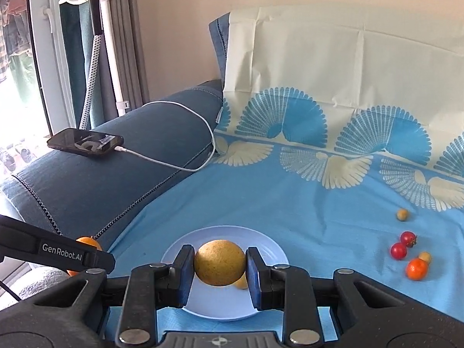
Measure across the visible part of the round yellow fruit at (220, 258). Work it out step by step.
True span ~ 2.1 cm
Endpoints: (220, 239), (220, 286)
Span in pixels = 286 - 239 = 47 px
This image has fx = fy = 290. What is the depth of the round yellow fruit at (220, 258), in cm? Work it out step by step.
Depth = focal length * true span / span in pixels = 290 * 2.1 / 47 = 13.0 cm
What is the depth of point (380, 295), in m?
0.074
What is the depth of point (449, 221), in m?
0.477
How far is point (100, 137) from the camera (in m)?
0.530
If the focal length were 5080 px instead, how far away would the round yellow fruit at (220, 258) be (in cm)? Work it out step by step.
Depth = focal length * true span / span in pixels = 5080 * 2.1 / 47 = 227.0 cm
